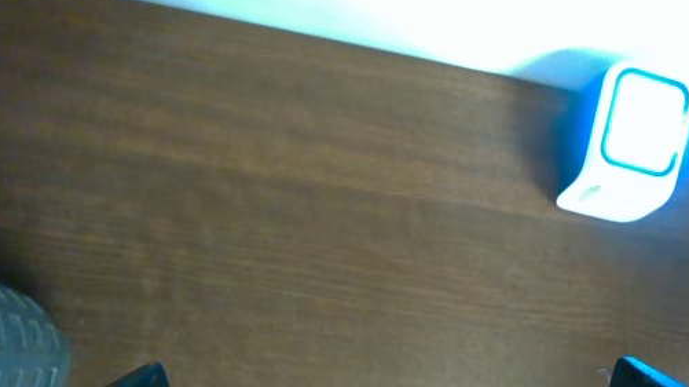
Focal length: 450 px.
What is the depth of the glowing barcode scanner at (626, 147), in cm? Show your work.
Physical size ~ 13.8 cm
Endpoints: (608, 220), (646, 69)
Size in pixels = sqrt((646 - 608)**2 + (220 - 69)**2) = 156 px
Distance from the camera = focal length * physical size / size in pixels = 450 * 13.8 / 156 = 39.8 cm
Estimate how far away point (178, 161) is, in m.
0.378
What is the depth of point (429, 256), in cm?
39.7
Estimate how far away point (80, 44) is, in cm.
38.9
